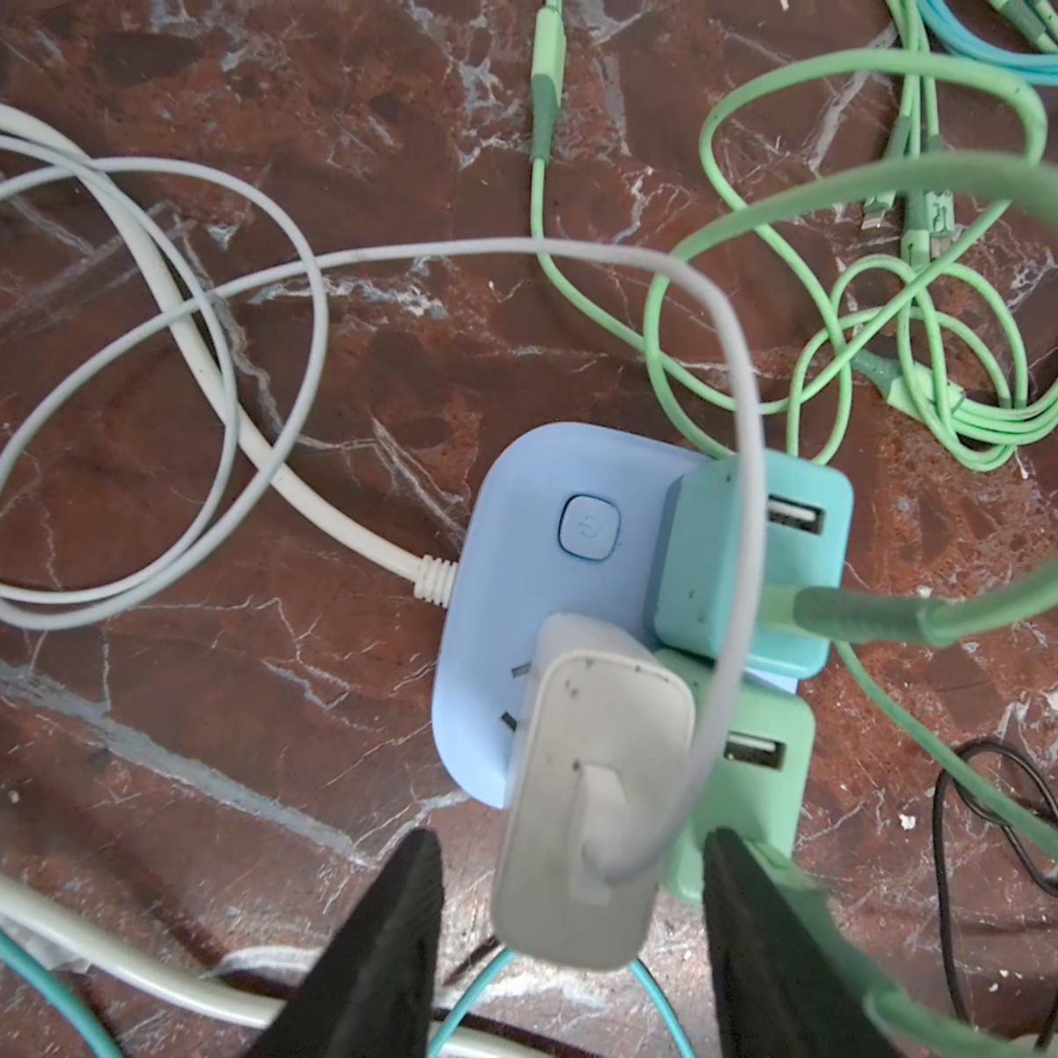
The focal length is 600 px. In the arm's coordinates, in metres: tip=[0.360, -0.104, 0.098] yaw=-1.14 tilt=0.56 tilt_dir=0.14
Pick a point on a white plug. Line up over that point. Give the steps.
White plug: pixel (598, 769)
Spot straight below the gripper: (568, 870)
Error right in the image ~ 0.004 m
Error up in the image ~ 0.016 m
Image right, in the arm's axes = (cos(yaw), sin(yaw)) = (cos(-1.14), sin(-1.14)) = (0.418, -0.909)
Image up, in the arm's axes = (-sin(yaw), cos(yaw)) = (0.909, 0.418)
Move = error right * image right + error up * image up = 0.004 * (0.418, -0.909) + 0.016 * (0.909, 0.418) = (0.016, 0.003) m
New position = tip + move = (0.360, -0.104) + (0.016, 0.003) = (0.376, -0.101) m
Distance to move = sqrt(0.016**2 + 0.003**2) = 0.016 m
Already lined up (within 0.02 m)? 0.016 < 0.02, so yes
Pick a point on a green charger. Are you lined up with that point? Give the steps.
Green charger: pixel (750, 799)
Spot straight below the gripper: (568, 870)
Error right in the image ~ 0.038 m
Error up in the image ~ 0.003 m
Image right, in the arm's axes = (cos(yaw), sin(yaw)) = (cos(-1.14), sin(-1.14)) = (0.418, -0.909)
Image up, in the arm's axes = (-sin(yaw), cos(yaw)) = (0.909, 0.418)
Move = error right * image right + error up * image up = 0.038 * (0.418, -0.909) + 0.003 * (0.909, 0.418) = (0.019, -0.033) m
New position = tip + move = (0.360, -0.104) + (0.019, -0.033) = (0.379, -0.137) m
Distance to move = sqrt(0.019**2 + (-0.033)**2) = 0.038 m
Lined up (within 0.02 m)? 0.038 >= 0.02, so no
